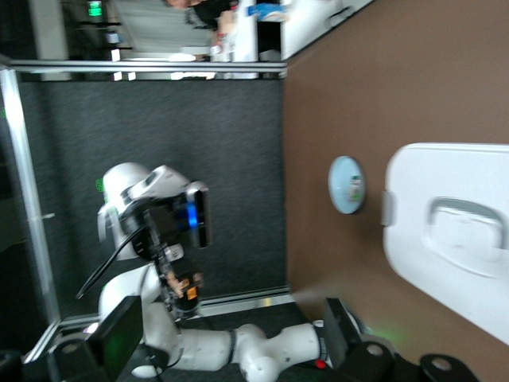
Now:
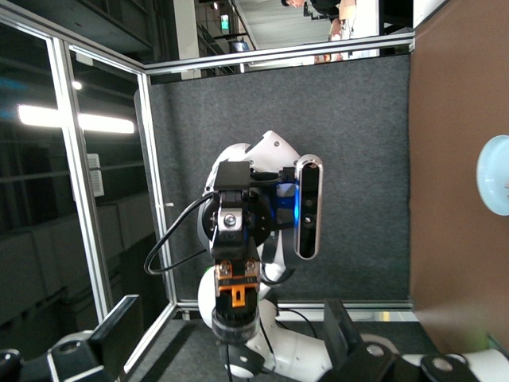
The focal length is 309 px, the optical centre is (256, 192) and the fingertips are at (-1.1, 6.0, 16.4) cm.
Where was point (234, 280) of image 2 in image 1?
[189, 286]
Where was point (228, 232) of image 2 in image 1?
[175, 260]
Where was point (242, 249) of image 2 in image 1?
[188, 268]
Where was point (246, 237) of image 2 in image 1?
[186, 260]
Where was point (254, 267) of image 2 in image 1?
[198, 276]
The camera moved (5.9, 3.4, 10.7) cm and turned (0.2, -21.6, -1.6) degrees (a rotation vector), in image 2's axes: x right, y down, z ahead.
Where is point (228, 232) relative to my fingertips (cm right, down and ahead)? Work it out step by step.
Match in image 1: (175, 260)
Lens distortion: small
Without the rotation = (175, 260) rotated by (-0.2, 21.6, 1.6) degrees = (292, 259)
Disparity in x = 292 - 228 = 64 px
Pixels from centre = 292 - 256 = 36 px
Depth = (focal length * move right - pixels from centre * move ahead) / disparity = (309 * 5.9 - 36 * 10.7) / 64 = (1823.1 - 385.2) / 64 = 1437.9 / 64 = 22.5 cm
Right of the camera = (x - centre x) * depth / focal length = (228 - 256) * 22.5 / 309 = -2.0 cm
Down from the camera = (y - centre y) * depth / focal length = (232 - 192) * 22.5 / 309 = 2.9 cm
From the fingertips = (right, down, depth) - fingertips = (-2.0, 2.9, 22.5) - (-1.1, 6.0, 16.4) = (-0.9, -3.1, 6.1) cm
Would the fingertips close on that exact spot? no
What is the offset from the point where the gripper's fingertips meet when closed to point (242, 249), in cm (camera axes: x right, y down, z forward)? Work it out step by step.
Match in image 1: (188, 268)
Lens distortion: small
Without the rotation = (188, 268) rotated by (-0.2, 21.6, 1.6) degrees = (304, 268)
Disparity in x = 304 - 242 = 62 px
Pixels from centre = 304 - 256 = 48 px
Depth = (focal length * move right - pixels from centre * move ahead) / disparity = (309 * 5.9 - 48 * 10.7) / 62 = (1823.1 - 513.6) / 62 = 1309.5 / 62 = 21.1 cm
Right of the camera = (x - centre x) * depth / focal length = (242 - 256) * 21.1 / 309 = -1.0 cm
Down from the camera = (y - centre y) * depth / focal length = (249 - 192) * 21.1 / 309 = 3.9 cm
From the fingertips = (right, down, depth) - fingertips = (-1.0, 3.9, 21.1) - (-1.1, 6.0, 16.4) = (0.1, -2.1, 4.7) cm
Would the fingertips close on that exact spot? no
